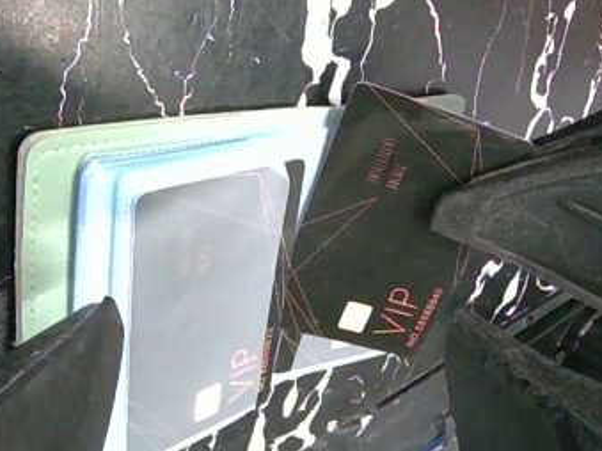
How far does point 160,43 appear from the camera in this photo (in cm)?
15.3

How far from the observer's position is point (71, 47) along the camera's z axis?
5.49 inches

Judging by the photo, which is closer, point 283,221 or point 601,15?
point 283,221

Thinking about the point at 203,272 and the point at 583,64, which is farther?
the point at 583,64

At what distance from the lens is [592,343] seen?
458mm

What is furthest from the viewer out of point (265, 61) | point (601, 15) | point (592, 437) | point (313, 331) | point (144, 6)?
point (601, 15)

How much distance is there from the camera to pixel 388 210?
0.206 metres

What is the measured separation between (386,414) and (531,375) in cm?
24.7

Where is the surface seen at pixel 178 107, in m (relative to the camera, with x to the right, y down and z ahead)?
(-0.029, -0.028, 0.165)

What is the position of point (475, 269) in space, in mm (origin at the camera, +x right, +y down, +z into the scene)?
(82, 20, 330)

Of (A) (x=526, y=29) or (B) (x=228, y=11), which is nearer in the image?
(B) (x=228, y=11)

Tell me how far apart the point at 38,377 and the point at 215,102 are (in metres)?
0.090

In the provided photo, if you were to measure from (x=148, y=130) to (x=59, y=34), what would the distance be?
0.030m

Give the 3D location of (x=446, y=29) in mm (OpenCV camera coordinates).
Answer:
(47, -63, 225)

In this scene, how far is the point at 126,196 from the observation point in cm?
15.6

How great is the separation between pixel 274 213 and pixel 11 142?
76 mm

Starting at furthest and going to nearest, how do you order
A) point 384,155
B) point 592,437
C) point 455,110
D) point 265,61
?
1. point 455,110
2. point 384,155
3. point 265,61
4. point 592,437

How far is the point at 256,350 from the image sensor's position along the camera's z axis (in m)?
0.212

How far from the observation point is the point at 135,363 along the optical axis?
178 mm

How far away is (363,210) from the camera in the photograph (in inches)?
8.12

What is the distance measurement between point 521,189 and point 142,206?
0.101m

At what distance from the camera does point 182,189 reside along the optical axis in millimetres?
167

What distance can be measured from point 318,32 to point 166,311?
8.4cm
